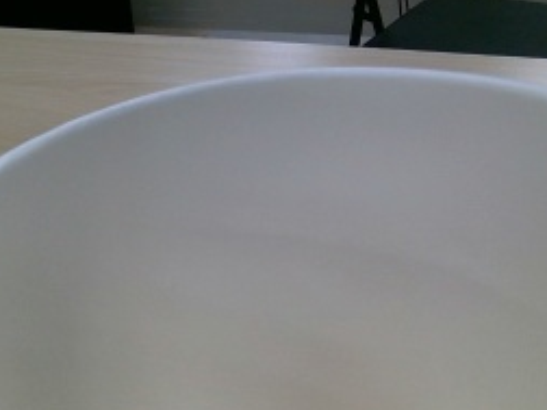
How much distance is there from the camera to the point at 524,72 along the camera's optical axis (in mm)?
314

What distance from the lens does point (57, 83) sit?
36.5cm

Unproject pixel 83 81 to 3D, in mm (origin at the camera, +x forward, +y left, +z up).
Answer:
(362, 151, 98)

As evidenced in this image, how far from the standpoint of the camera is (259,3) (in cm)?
149.8

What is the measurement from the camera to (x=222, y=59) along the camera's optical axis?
0.372 metres

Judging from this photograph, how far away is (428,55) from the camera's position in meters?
0.346

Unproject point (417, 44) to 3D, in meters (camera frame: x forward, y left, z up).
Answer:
(0.901, -0.264, 0.297)

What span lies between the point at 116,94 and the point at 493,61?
26.2 centimetres

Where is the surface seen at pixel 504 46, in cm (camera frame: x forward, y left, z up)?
(85.7, -39.8, 27.5)

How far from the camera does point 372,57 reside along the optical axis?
1.148 feet

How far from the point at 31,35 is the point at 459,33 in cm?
75.7

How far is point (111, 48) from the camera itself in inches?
16.32

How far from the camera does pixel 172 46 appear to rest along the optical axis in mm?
403

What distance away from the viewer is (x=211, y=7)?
1.555 m
